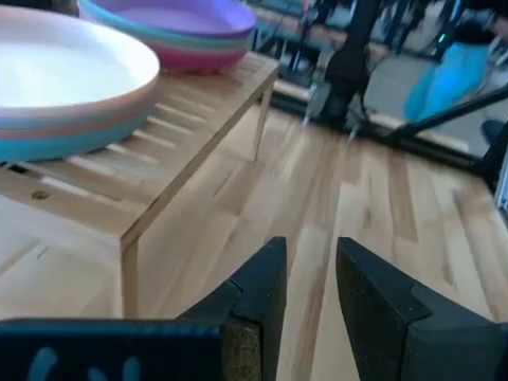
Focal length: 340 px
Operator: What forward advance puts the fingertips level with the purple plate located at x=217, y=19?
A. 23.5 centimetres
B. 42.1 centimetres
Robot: B
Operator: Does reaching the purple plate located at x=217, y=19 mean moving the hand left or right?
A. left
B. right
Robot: A
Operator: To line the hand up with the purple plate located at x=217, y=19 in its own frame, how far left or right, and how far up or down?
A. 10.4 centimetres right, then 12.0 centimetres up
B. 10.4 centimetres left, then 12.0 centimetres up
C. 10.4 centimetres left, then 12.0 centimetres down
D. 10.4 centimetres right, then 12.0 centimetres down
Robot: B
